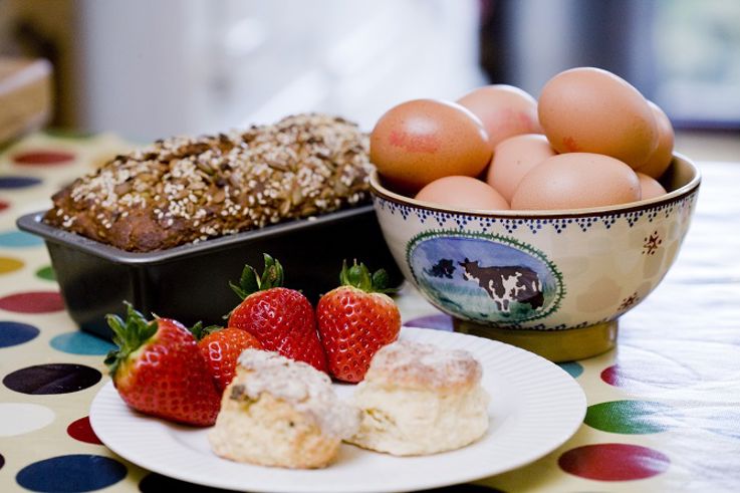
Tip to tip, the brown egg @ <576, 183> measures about 5 cm.
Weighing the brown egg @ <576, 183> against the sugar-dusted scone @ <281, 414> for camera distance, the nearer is the sugar-dusted scone.
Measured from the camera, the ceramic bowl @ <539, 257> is 67 cm away.
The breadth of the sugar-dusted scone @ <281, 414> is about 5 cm.
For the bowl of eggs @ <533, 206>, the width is 14 cm.
